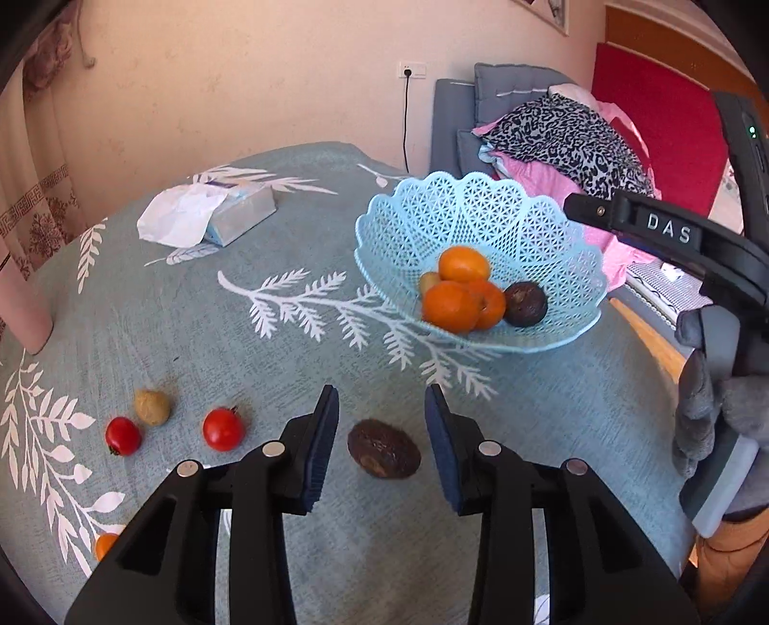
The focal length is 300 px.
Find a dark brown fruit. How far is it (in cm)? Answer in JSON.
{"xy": [385, 452], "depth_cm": 14.8}
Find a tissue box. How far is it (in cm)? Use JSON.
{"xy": [249, 205], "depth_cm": 30.5}
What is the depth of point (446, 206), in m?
0.296
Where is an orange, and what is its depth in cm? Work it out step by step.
Pixel: (460, 263)
Opposite edges: (438, 262), (490, 266)
Apparent size = √((490 − 438)² + (266 − 262)²) = 52 px
Actual size ≈ 4.3 cm
Distance = focal length × actual size / apparent size = 300 × 4.3 / 52 = 24.8 cm
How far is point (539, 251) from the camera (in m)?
0.266
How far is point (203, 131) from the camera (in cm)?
78.9
